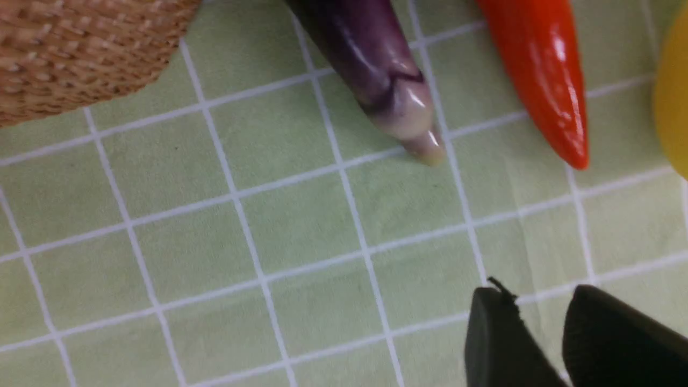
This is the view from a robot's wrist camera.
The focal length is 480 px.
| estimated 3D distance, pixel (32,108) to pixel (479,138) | 6.6 inches. |
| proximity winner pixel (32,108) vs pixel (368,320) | Pixel (32,108). |
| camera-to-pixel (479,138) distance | 8.2 inches. |
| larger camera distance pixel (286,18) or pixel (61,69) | Pixel (286,18). |
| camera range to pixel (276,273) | 8.2 inches. |
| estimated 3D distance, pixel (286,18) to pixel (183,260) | 4.3 inches. |
